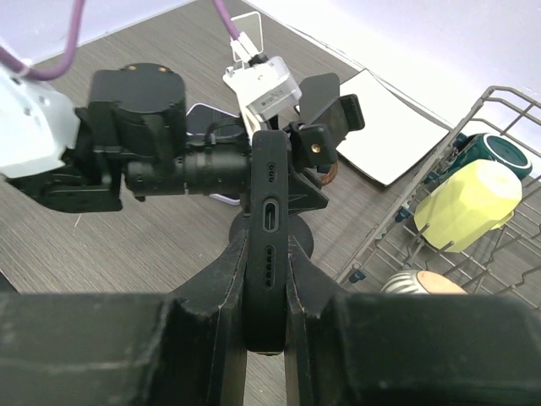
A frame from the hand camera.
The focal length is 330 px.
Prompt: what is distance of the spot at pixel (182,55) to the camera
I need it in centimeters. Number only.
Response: 64.6

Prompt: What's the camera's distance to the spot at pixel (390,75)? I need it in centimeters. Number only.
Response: 71.6

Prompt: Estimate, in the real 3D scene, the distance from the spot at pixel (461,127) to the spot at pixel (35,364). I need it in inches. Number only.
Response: 20.6

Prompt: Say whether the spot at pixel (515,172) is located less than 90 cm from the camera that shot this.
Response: yes

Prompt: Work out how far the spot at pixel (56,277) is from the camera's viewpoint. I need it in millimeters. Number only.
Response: 390

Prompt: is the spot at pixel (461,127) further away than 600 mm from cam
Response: no

